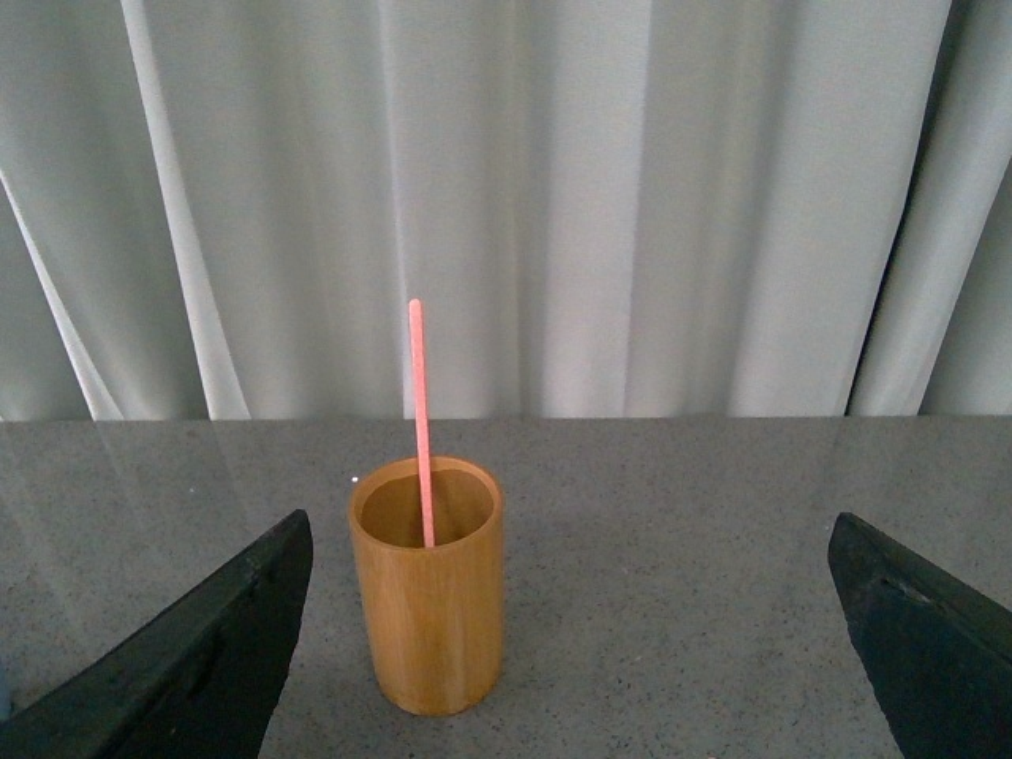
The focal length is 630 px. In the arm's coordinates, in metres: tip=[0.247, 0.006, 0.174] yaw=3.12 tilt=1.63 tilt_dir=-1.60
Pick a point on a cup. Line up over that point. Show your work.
Cup: at (430, 600)
Going straight down, the gripper lands: below the picture
Offset right in the picture ≈ -0.051 m
Offset up in the picture ≈ 0.158 m
Picture right, in the arm's axes = (cos(yaw), sin(yaw)) = (cos(3.12), sin(3.12)) = (-1.000, 0.022)
Picture up, in the arm's axes = (-sin(yaw), cos(yaw)) = (-0.022, -1.000)
Move = offset right × picture right + offset up × picture up = -0.051 × (-1.000, 0.022) + 0.158 × (-0.022, -1.000) = (0.048, -0.159) m
Goal = tip + move = (0.247, 0.006) + (0.048, -0.159) = (0.295, -0.153) m
Length of the move = √(0.048² + (-0.159)²) = 0.166 m
Lined up before moving (within 0.02 m)? 0.166 ≥ 0.02, so no
